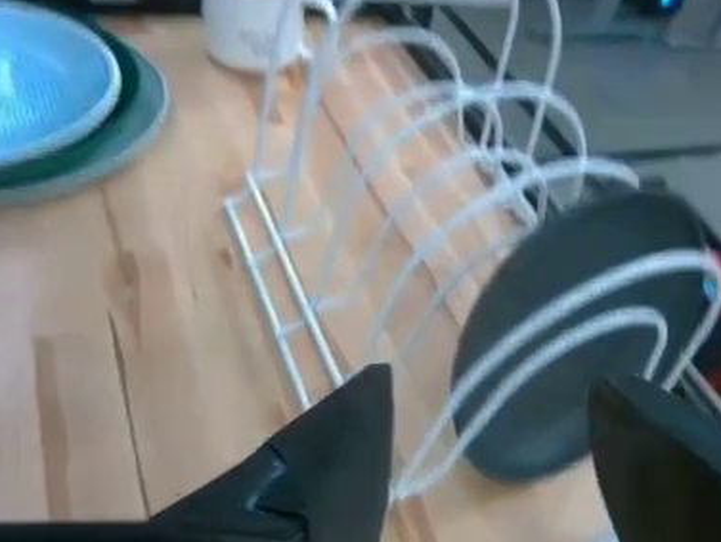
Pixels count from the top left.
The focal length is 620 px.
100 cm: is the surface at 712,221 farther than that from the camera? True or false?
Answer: True
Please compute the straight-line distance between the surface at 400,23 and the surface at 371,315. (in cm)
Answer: 46.9
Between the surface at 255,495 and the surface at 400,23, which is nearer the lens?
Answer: surface at 255,495
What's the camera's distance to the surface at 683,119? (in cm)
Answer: 250.3
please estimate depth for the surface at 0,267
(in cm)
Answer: 45.7
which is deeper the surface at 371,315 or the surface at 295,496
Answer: surface at 371,315
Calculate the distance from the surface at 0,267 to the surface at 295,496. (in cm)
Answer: 45.7
